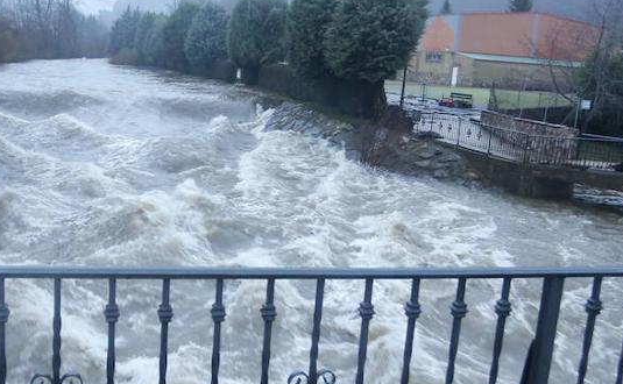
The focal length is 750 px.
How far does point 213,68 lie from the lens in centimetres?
4689

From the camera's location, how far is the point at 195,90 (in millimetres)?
38832

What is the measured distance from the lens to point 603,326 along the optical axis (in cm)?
1074

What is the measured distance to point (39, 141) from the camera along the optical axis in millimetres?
23261

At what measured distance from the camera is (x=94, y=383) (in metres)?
7.26

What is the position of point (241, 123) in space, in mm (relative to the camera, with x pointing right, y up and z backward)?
(-2825, 2665, -29250)

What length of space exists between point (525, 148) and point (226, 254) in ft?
36.7

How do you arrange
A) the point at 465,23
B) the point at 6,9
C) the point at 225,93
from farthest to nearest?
the point at 6,9 > the point at 465,23 > the point at 225,93

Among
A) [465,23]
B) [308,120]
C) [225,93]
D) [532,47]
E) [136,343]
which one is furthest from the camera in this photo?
[465,23]

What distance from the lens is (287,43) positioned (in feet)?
98.1

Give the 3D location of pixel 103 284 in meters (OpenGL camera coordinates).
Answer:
(-3.36, -1.49, -11.64)

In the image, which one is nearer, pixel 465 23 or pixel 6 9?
pixel 465 23

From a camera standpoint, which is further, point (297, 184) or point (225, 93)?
point (225, 93)

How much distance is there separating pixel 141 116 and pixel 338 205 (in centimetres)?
1456

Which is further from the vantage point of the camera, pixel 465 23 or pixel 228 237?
pixel 465 23

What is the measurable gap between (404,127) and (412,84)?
84.0ft

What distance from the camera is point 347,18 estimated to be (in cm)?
2587

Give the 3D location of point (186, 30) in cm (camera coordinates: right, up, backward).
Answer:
(-858, 1094, -5024)

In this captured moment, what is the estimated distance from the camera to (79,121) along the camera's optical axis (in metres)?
27.0

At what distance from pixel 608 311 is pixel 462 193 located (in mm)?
9594

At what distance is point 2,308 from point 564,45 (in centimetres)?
4815

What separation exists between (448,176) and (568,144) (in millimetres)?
3173

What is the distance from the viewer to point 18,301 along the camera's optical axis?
9.04 metres
